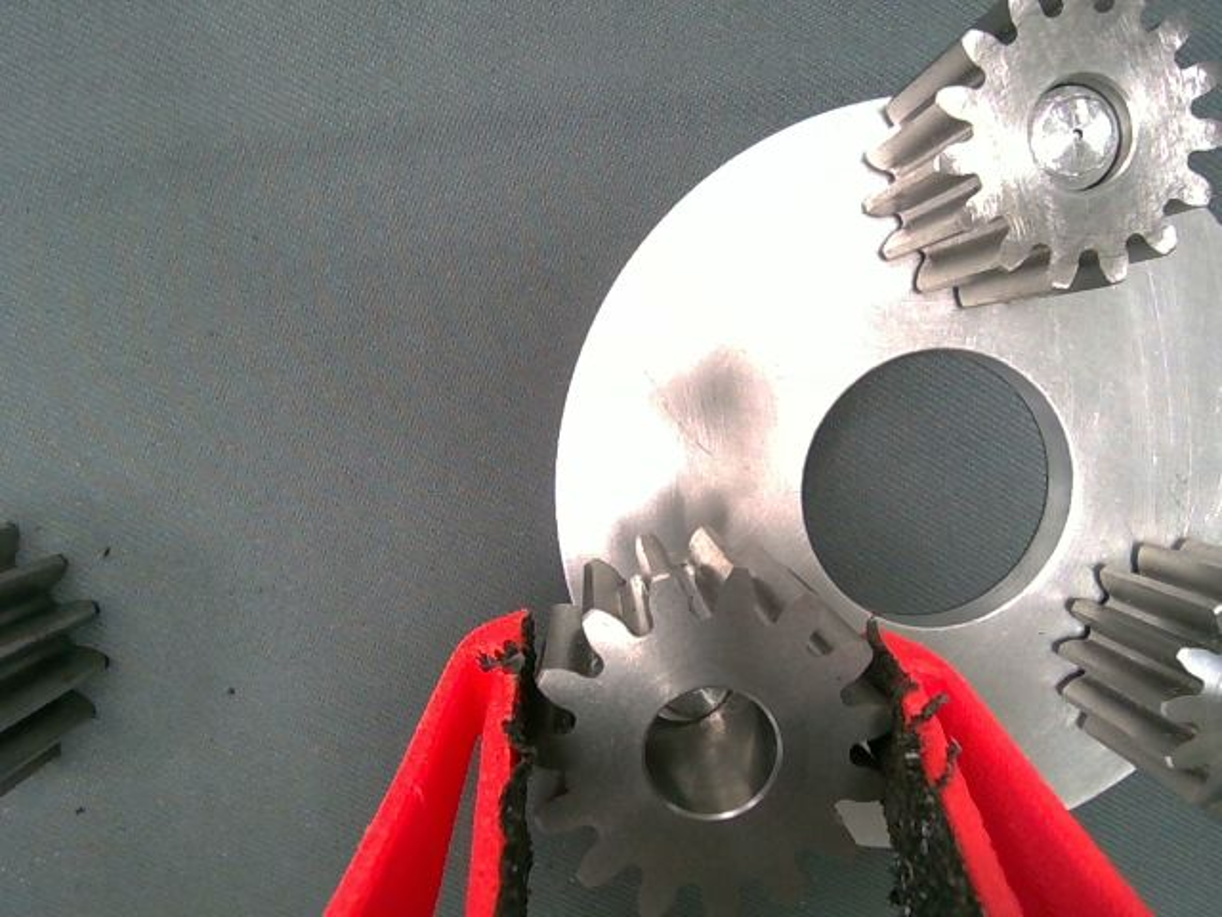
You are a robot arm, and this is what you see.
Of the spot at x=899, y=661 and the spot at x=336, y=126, the spot at x=336, y=126 is lower.
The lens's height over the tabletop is 142mm.
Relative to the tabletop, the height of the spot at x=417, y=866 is 79mm.
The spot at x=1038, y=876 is 84mm above the tabletop.
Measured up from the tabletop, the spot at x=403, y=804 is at 79mm.
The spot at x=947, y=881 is 79mm above the tabletop.
